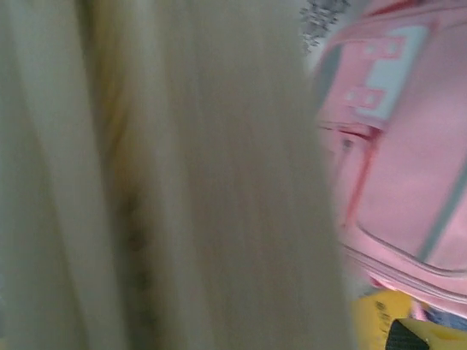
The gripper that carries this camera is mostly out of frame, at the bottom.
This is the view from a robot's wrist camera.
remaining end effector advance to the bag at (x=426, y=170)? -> Looks like 8.6 in.
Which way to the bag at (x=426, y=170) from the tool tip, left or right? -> Should be right.
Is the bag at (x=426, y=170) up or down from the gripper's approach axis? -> It's down.
